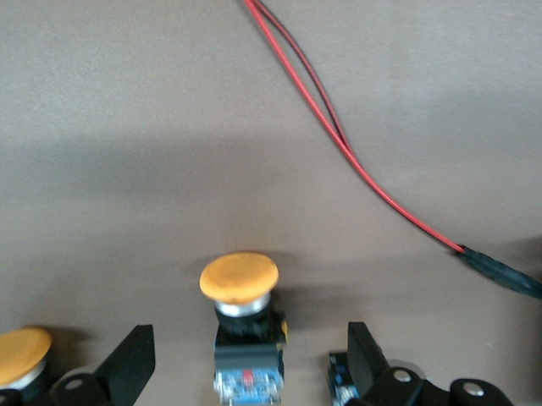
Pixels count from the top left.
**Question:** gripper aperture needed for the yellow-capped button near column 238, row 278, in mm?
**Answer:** Around 39 millimetres across.

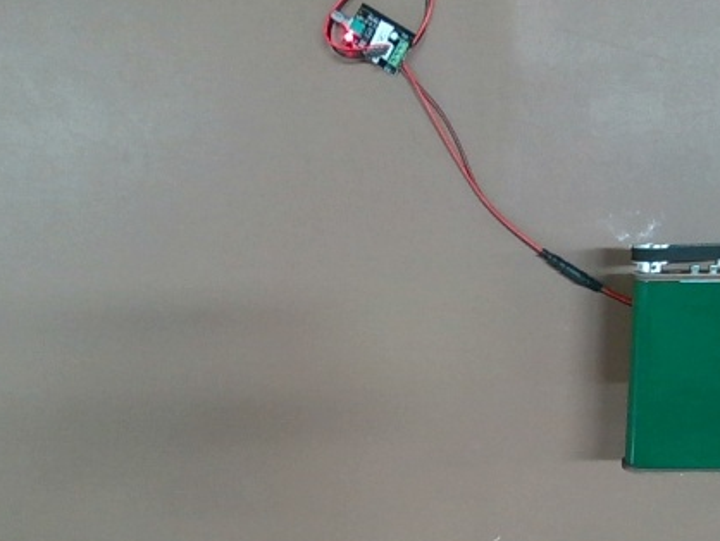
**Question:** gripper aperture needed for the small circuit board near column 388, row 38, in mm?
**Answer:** Around 34 millimetres across.

